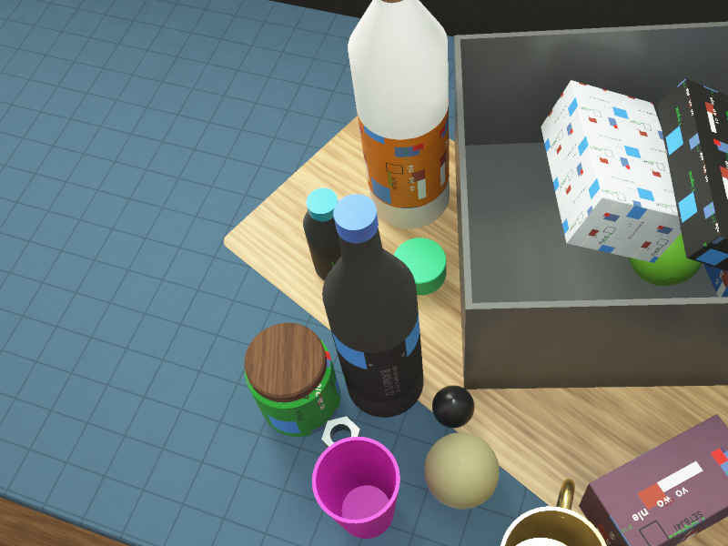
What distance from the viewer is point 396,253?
2.989 ft

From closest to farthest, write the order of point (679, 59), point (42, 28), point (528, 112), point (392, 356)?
point (392, 356), point (679, 59), point (528, 112), point (42, 28)

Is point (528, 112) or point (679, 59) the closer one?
point (679, 59)

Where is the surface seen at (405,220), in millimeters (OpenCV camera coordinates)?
(44, -56, 943)

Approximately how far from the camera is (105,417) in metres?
0.880

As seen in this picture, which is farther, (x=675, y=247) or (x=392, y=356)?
(x=675, y=247)

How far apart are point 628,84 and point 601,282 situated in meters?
0.206

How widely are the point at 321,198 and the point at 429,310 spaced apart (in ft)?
0.546

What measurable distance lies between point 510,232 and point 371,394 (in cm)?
25.3

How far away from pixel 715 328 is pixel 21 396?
66.7 cm

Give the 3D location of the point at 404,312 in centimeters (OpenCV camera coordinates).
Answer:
(3.2, 3.1, 69.4)

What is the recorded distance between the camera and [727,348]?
0.766 meters

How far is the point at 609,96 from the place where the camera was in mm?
866

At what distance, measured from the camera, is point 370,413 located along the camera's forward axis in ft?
2.792

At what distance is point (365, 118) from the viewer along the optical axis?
2.697 feet

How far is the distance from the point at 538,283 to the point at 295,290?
0.252 meters

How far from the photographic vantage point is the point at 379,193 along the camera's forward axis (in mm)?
918

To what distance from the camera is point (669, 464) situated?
0.735 metres

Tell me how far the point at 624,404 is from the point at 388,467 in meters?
0.245

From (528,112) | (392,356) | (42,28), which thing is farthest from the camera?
(42,28)

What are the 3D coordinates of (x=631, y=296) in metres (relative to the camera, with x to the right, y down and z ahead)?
(0.269, 0.023, 0.890)

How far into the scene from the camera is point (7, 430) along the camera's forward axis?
2.896 ft

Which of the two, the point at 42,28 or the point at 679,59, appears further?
the point at 42,28
